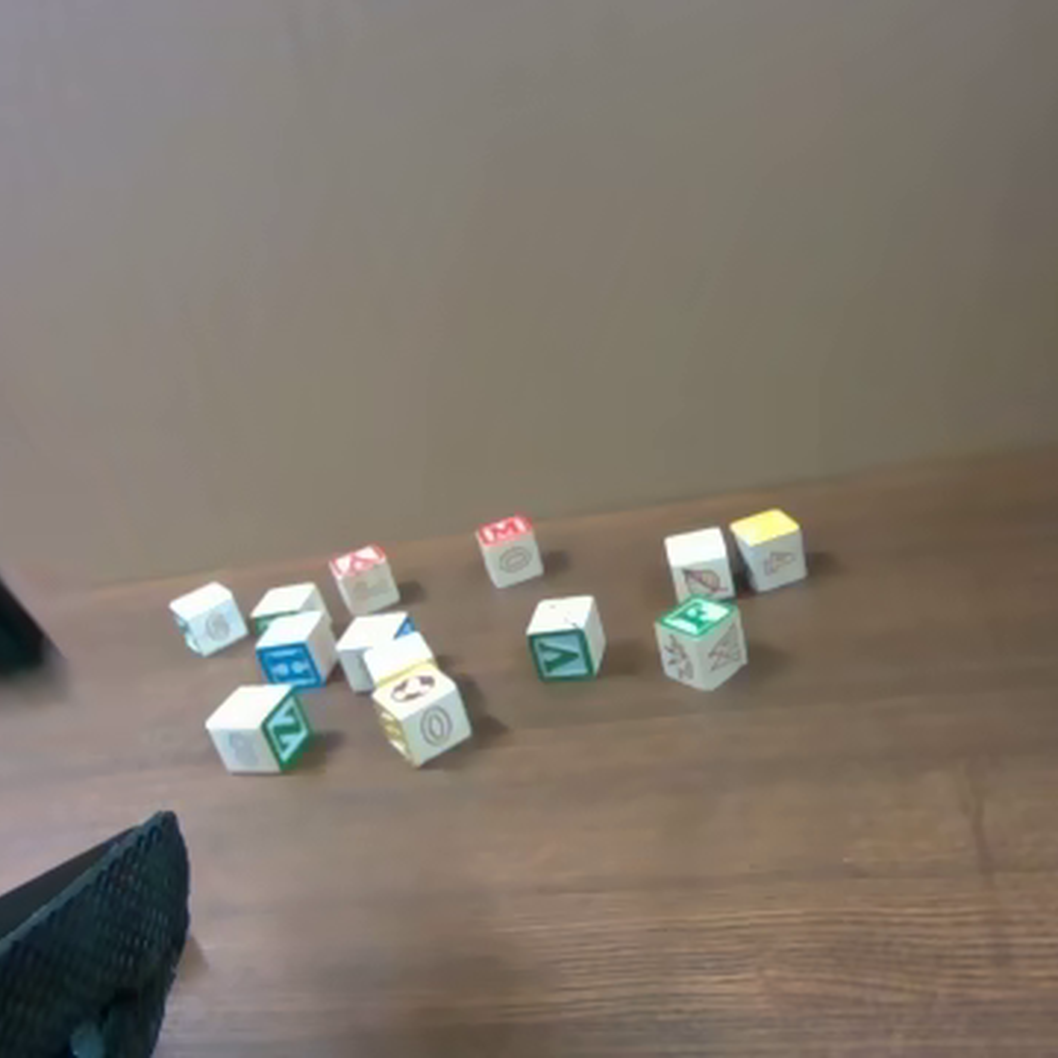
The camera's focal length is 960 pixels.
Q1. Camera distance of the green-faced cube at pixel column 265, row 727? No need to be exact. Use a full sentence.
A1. The green-faced cube at pixel column 265, row 727 sits 44 cm from the camera.

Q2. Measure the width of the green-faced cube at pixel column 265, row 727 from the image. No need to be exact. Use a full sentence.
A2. The width of the green-faced cube at pixel column 265, row 727 is 4 cm.

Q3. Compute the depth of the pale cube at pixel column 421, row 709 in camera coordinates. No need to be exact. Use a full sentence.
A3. The picture puts the pale cube at pixel column 421, row 709 at a depth of 42 cm.

